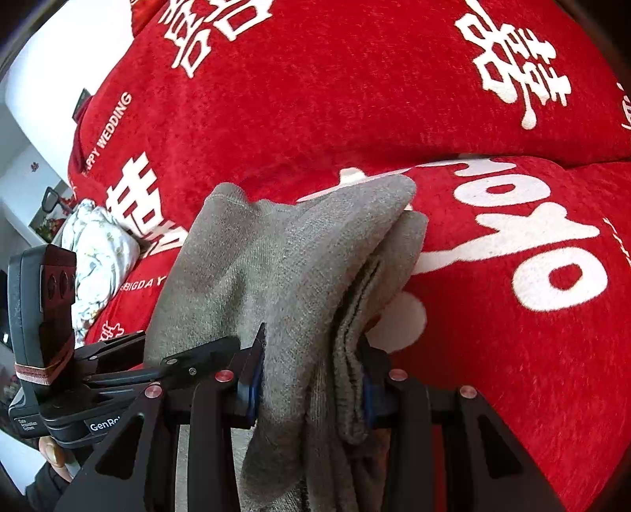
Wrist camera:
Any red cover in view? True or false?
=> true
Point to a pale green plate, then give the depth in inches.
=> I can't see the pale green plate here.
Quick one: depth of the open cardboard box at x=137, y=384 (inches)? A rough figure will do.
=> I can't see the open cardboard box here.
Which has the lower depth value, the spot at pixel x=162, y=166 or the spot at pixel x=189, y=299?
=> Depth-wise, of the spot at pixel x=162, y=166 and the spot at pixel x=189, y=299, the nearer is the spot at pixel x=189, y=299.
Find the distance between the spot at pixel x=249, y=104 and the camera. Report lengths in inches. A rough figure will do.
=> The estimated depth of the spot at pixel x=249, y=104 from the camera is 11 in.
